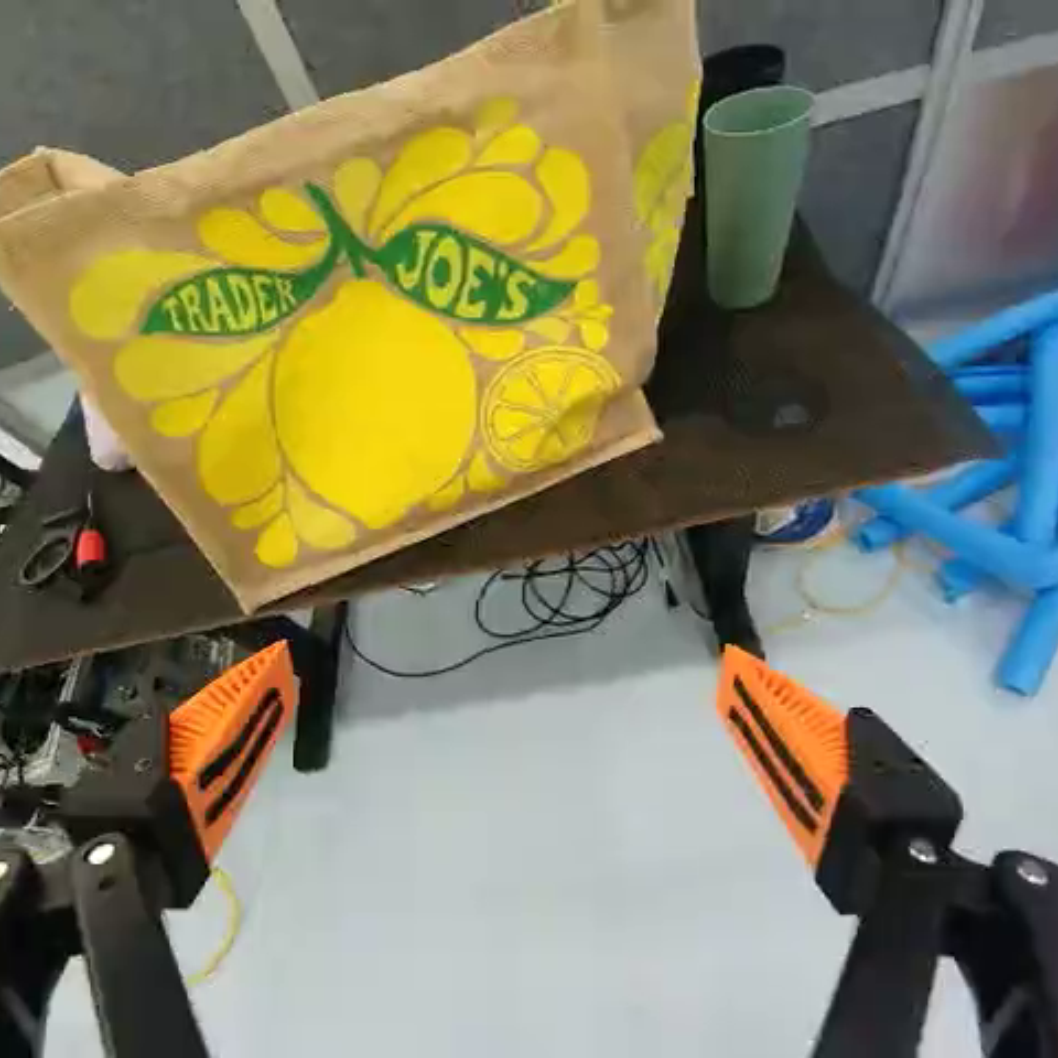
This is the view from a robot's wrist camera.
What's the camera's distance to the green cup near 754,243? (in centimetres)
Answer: 52.6 cm
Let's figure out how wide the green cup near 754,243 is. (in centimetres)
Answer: 8.1 cm
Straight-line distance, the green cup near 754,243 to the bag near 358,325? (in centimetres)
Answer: 40.6 cm
